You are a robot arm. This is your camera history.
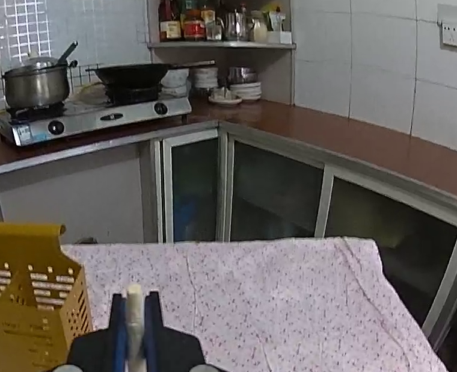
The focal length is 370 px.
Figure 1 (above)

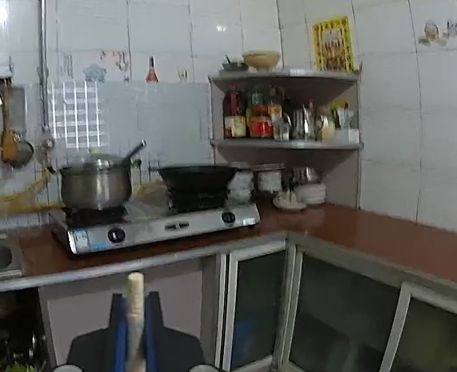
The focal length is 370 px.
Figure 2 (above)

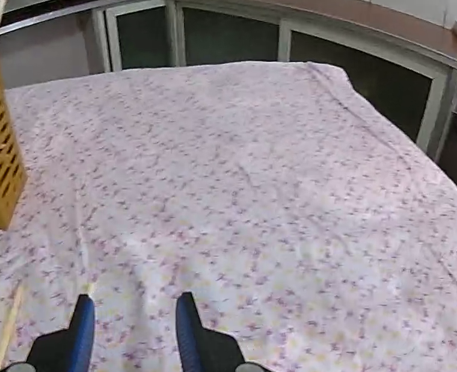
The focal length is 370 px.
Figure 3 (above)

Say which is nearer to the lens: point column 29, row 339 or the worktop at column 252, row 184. point column 29, row 339
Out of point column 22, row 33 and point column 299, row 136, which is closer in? point column 299, row 136
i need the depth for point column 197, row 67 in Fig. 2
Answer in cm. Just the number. 179.1
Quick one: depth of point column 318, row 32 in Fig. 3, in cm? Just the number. 99.8
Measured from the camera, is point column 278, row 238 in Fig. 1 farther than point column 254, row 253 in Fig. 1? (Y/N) Y
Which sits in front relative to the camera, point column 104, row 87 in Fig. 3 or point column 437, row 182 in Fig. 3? point column 437, row 182 in Fig. 3
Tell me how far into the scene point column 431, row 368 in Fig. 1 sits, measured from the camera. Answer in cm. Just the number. 37.4
